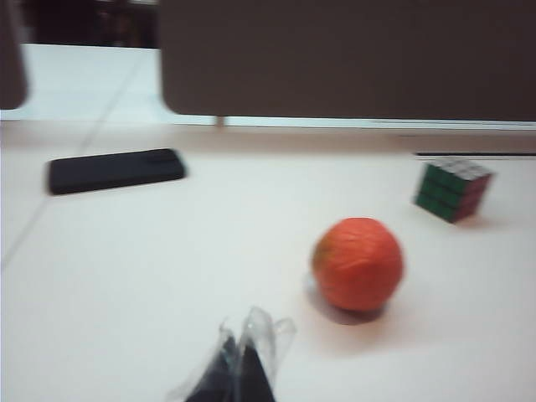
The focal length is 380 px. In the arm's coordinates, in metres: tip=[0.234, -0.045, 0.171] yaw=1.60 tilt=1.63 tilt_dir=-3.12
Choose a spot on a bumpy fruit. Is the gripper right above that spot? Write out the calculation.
Bumpy fruit: at (358, 264)
Spot straight below the gripper: below the image
Offset right in the image ≈ 0.073 m
Offset up in the image ≈ 0.162 m
Image right, in the arm's axes = (cos(yaw), sin(yaw)) = (cos(1.60), sin(1.60)) = (-0.029, 1.000)
Image up, in the arm's axes = (-sin(yaw), cos(yaw)) = (-1.000, -0.029)
Move = offset right · image right + offset up · image up = 0.073 · (-0.029, 1.000) + 0.162 · (-1.000, -0.029) = (-0.164, 0.068) m
New position = tip + move = (0.234, -0.045) + (-0.164, 0.068) = (0.070, 0.023) m
Length of the move = √((-0.164)² + 0.068²) = 0.178 m
Lined up (within 0.02 m)? 0.178 ≥ 0.02, so no
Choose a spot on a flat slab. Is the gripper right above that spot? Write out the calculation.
Flat slab: at (115, 169)
Spot straight below the gripper: below the image
Offset right in the image ≈ -0.190 m
Offset up in the image ≈ 0.384 m
Image right, in the arm's axes = (cos(yaw), sin(yaw)) = (cos(1.60), sin(1.60)) = (-0.029, 1.000)
Image up, in the arm's axes = (-sin(yaw), cos(yaw)) = (-1.000, -0.029)
Move = offset right · image right + offset up · image up = -0.190 · (-0.029, 1.000) + 0.384 · (-1.000, -0.029) = (-0.378, -0.201) m
New position = tip + move = (0.234, -0.045) + (-0.378, -0.201) = (-0.144, -0.246) m
Length of the move = √((-0.378)² + (-0.201)²) = 0.428 m
Lined up (within 0.02 m)? 0.428 ≥ 0.02, so no
